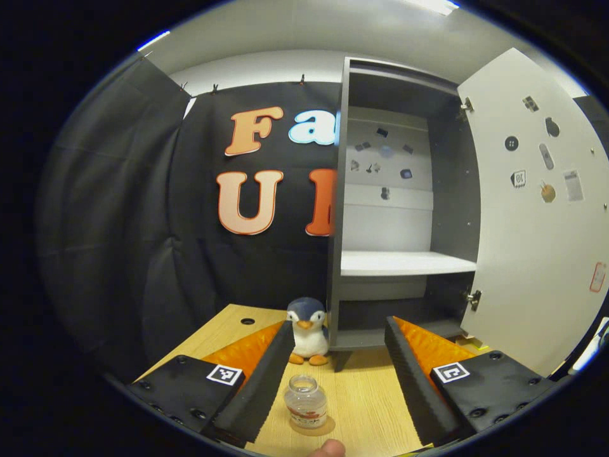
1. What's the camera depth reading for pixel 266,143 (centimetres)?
83.3 cm
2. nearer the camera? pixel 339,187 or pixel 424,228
pixel 339,187
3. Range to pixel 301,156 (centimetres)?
81.2 cm
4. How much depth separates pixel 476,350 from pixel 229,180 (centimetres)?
49.1 cm
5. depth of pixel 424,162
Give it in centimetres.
59.9 cm
